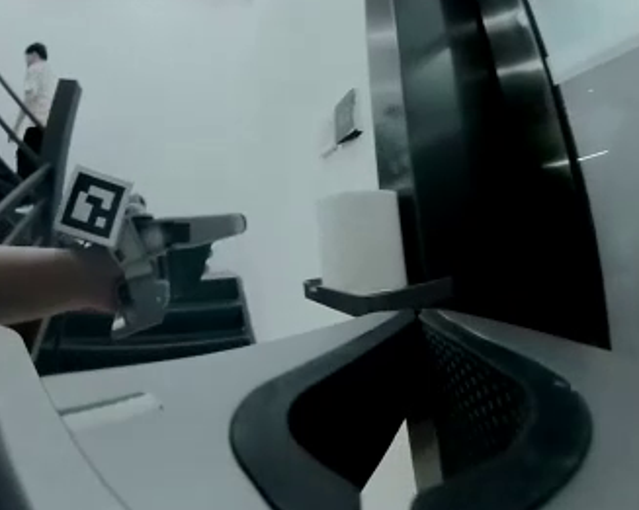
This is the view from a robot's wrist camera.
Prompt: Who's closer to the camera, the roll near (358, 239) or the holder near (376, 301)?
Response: holder

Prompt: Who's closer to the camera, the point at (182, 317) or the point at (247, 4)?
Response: point at (182, 317)

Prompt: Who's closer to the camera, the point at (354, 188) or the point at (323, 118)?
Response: point at (354, 188)

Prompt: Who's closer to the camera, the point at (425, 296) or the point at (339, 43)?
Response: point at (425, 296)

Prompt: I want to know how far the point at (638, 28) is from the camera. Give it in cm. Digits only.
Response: 14.7

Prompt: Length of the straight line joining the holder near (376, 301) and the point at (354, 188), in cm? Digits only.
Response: 33.6

